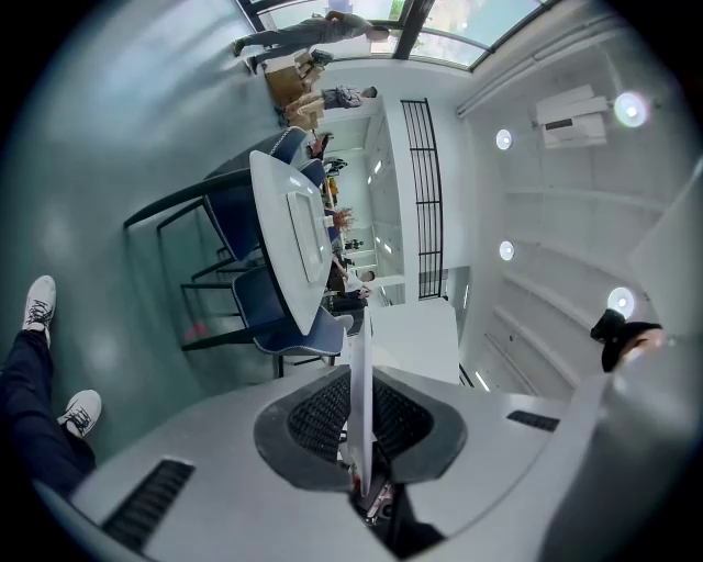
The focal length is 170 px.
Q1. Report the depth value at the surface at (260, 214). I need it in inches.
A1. Maybe 14.4 in.

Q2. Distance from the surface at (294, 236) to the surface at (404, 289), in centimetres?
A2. Best guess: 481.7 cm.

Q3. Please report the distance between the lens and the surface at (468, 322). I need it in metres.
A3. Looks like 5.346 m.

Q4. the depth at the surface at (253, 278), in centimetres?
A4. About 74.6 cm from the camera.

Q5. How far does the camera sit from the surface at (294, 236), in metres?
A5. 0.598 m, roughly.

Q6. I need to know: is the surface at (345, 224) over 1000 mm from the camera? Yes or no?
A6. yes

